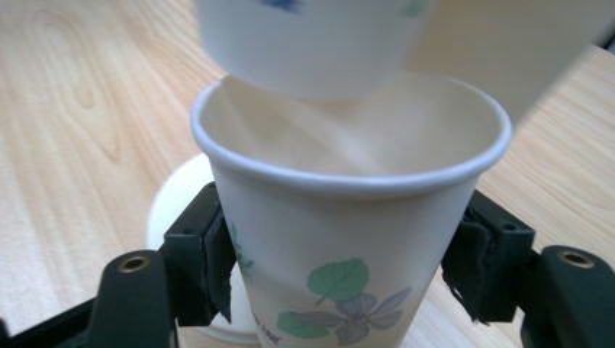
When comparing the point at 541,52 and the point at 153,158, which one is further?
the point at 153,158

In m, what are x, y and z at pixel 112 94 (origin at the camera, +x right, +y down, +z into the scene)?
(-0.123, -0.050, 0.198)

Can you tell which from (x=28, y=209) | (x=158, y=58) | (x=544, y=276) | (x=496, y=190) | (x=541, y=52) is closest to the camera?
(x=544, y=276)

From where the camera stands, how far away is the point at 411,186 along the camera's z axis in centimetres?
4.6

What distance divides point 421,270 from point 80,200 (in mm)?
159

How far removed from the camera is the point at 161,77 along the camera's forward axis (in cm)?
21.5

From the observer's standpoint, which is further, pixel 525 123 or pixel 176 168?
pixel 525 123

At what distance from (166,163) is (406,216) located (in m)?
0.153

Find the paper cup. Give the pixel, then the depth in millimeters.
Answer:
(348,239), 52 millimeters

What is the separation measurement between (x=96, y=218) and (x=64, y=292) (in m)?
0.034

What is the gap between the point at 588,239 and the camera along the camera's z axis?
18.1cm

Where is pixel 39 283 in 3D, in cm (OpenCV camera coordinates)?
(-10.8, 4.5, 12.7)

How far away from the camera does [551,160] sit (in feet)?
0.722

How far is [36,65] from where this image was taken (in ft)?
0.671

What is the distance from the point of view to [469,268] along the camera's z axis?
0.077 m

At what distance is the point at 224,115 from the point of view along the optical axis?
77 millimetres

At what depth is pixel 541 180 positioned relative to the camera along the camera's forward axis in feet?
0.676

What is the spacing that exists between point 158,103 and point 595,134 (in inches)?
12.80
